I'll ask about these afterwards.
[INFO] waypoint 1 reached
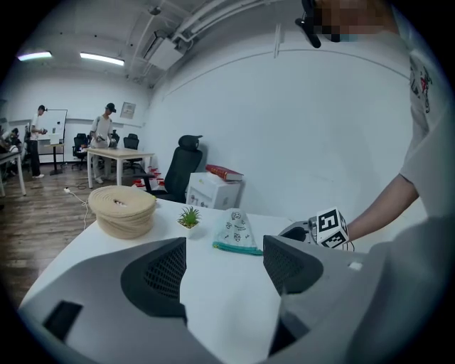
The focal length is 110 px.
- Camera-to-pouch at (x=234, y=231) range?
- Approximately 0.34 metres.
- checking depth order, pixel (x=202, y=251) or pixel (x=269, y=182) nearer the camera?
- Pixel (x=202, y=251).
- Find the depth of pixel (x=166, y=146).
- Approximately 1.81 metres.
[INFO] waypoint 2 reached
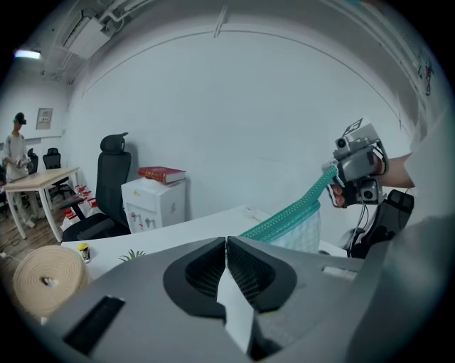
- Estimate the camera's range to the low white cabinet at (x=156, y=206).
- Approximately 0.48 metres.
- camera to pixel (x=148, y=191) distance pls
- Approximately 0.47 metres.
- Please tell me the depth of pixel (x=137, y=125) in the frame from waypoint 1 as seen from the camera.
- Approximately 3.06 metres.
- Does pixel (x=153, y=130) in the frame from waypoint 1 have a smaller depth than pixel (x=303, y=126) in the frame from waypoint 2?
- No.
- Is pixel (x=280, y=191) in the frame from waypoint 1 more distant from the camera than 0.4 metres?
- Yes.
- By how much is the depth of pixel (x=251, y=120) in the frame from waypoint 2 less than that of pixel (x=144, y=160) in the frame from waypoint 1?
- 2.24 metres.
